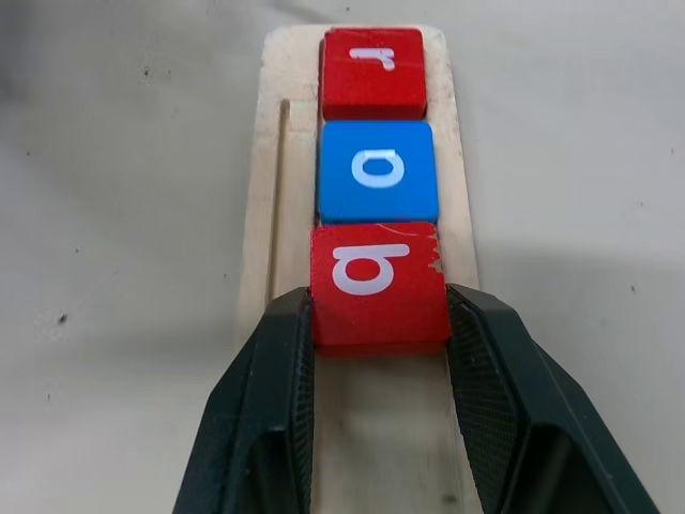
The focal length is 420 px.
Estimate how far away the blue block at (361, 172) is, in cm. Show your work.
Real span: about 3.0 cm
Opposite edges: (320, 172), (436, 172)
Span in pixels = 436 - 320 = 116 px
Distance = focal length * real span / span in pixels = 420 * 3.0 / 116 = 10.9 cm
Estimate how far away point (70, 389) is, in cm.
10.2
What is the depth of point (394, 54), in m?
0.12
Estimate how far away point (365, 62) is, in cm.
12.3
